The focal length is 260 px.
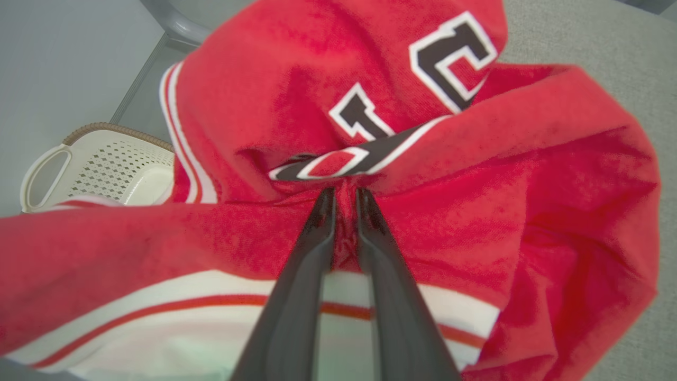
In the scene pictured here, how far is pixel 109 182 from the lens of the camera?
1.535 ft

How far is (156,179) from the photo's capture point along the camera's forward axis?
52.7 centimetres

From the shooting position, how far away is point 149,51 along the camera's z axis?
19.05 inches

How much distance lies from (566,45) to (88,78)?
0.612 meters

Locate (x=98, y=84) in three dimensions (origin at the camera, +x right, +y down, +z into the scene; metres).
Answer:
(-0.399, -0.162, 0.416)

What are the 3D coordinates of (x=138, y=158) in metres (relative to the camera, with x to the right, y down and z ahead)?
(-0.367, -0.043, 0.469)

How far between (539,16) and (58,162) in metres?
0.640

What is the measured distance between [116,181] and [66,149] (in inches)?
3.93

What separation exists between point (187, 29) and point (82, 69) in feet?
0.701

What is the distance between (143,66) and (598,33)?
0.651 metres

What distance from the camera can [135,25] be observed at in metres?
0.438

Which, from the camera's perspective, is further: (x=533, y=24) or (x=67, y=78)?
(x=67, y=78)

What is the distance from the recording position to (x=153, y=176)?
1.721ft

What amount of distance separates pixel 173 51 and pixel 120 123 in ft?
0.602

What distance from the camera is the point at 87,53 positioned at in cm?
38.2

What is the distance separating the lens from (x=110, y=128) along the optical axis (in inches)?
16.16

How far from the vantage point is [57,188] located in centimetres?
39.9

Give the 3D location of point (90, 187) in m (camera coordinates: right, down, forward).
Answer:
(-0.435, 0.011, 0.441)

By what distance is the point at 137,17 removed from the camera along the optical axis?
43.4 cm
